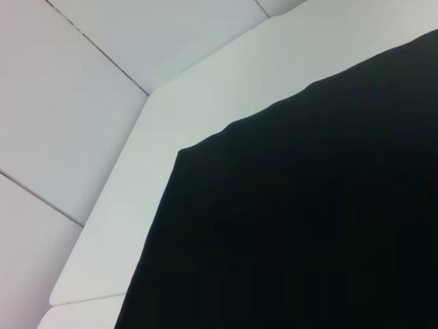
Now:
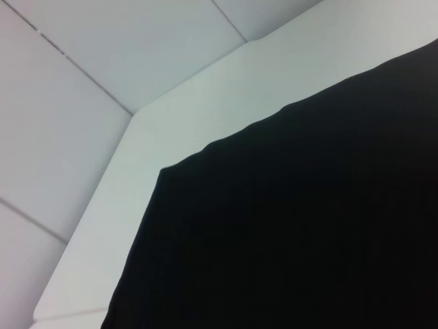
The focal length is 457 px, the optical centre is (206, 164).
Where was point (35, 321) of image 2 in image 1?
[51, 305]
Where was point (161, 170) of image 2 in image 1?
[179, 151]
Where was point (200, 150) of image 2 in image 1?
[221, 130]
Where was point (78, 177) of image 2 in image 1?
[93, 159]
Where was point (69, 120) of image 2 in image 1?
[85, 101]
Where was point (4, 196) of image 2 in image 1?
[19, 178]
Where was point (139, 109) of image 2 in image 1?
[155, 89]
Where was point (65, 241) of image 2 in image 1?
[81, 224]
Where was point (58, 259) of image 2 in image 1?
[74, 242]
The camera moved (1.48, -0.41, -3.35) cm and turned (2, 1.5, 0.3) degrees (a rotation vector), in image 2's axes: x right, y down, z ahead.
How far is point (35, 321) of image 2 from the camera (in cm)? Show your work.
Match in image 1: (51, 305)
Lens distortion: small
Corrected for the turn = (51, 305) rotated by (-2, -1.5, -0.3) degrees = (36, 325)
Shift in y = 325 - 321 = 4 px, too small to triangulate
Depth by eye ≈ 82.5 cm
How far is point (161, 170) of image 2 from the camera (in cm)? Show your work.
Match in image 1: (179, 151)
Lens distortion: small
Corrected for the turn = (179, 151) rotated by (-2, -1.5, -0.3) degrees = (167, 167)
Shift in x = 167 - 161 = 6 px, too small to triangulate
Depth by eye ≈ 83.9 cm
